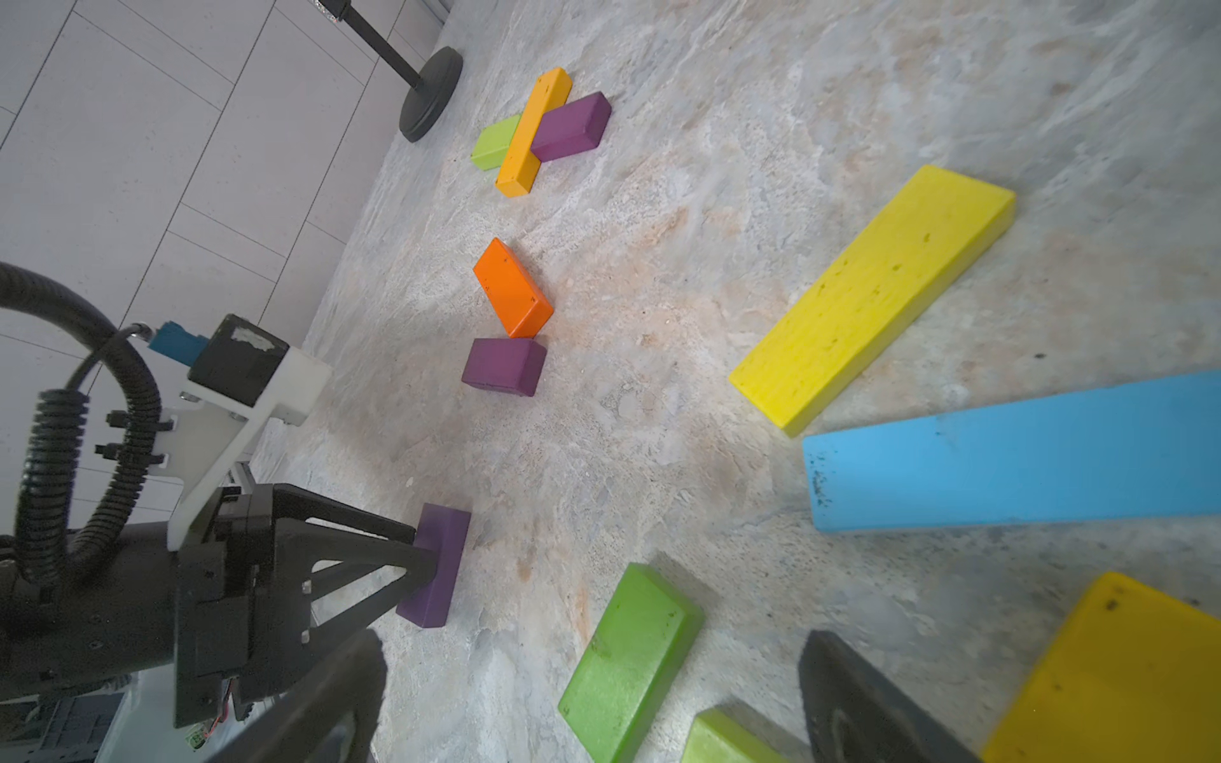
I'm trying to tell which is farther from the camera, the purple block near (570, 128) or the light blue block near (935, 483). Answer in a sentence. Checking the purple block near (570, 128) against the light blue block near (935, 483), the farther from the camera turns out to be the purple block.
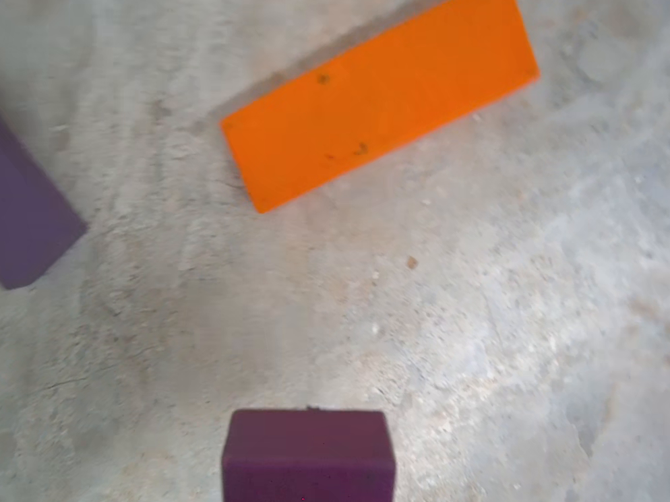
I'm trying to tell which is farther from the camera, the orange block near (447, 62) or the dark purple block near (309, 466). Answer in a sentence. Checking the orange block near (447, 62) against the dark purple block near (309, 466), the farther from the camera turns out to be the orange block.
